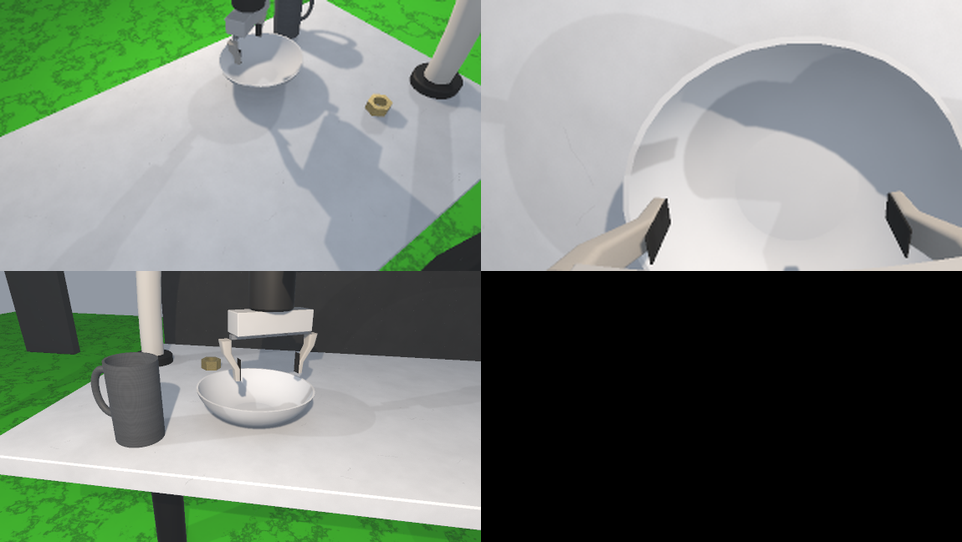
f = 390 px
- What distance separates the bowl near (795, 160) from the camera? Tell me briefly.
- The bowl near (795, 160) appears at a camera distance of 21.6 centimetres.
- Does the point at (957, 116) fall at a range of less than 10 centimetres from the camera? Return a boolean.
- false
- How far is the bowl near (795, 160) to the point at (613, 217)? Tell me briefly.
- The bowl near (795, 160) and the point at (613, 217) are 12.6 centimetres apart.
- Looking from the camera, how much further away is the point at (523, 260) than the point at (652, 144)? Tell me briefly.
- In this image, the point at (523, 260) is behind the point at (652, 144) by roughly 8.8 centimetres.
